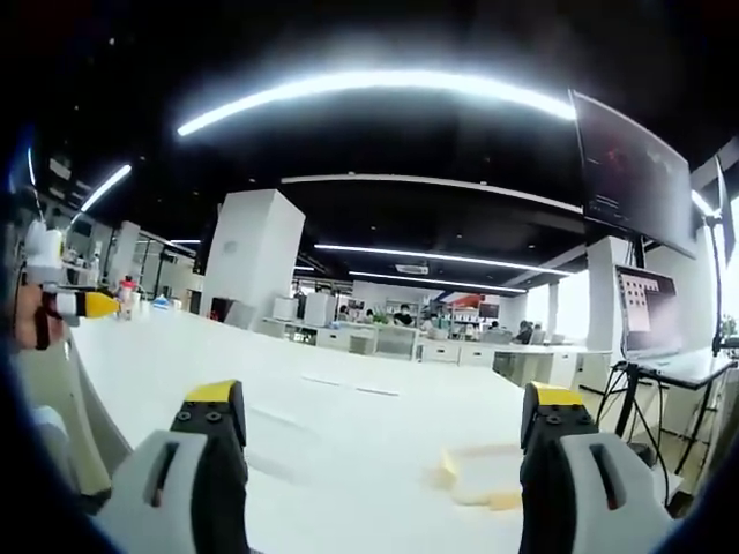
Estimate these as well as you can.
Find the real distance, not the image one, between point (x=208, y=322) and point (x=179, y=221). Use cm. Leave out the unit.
442.8
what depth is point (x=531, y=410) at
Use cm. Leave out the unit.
7.9
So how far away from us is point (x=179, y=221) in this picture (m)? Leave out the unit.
3.806
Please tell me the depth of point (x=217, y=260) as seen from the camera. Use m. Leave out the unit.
2.993
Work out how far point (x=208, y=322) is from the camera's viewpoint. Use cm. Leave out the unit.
126.5
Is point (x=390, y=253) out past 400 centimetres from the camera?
Yes.
